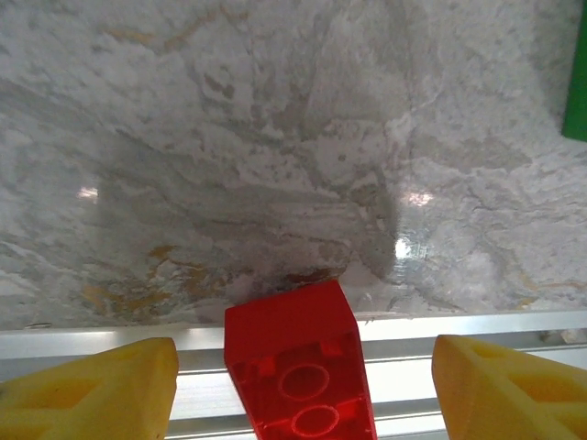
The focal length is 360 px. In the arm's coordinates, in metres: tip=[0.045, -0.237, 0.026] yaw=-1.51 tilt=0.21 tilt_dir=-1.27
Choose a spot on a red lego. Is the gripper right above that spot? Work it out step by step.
Red lego: at (292, 344)
Where the gripper would land: (303, 355)
Error right in the image ≈ -0.004 m
Error up in the image ≈ 0.008 m
Image right, in the arm's axes = (cos(yaw), sin(yaw)) = (cos(-1.51), sin(-1.51)) = (0.061, -0.998)
Image up, in the arm's axes = (-sin(yaw), cos(yaw)) = (0.998, 0.061)
Move = error right × image right + error up × image up = -0.004 × (0.061, -0.998) + 0.008 × (0.998, 0.061) = (0.008, 0.004) m
New position = tip + move = (0.045, -0.237) + (0.008, 0.004) = (0.053, -0.233) m
Length of the move = √(0.008² + 0.004²) = 0.009 m
Lined up (within 0.02 m)? 0.009 < 0.02, so yes
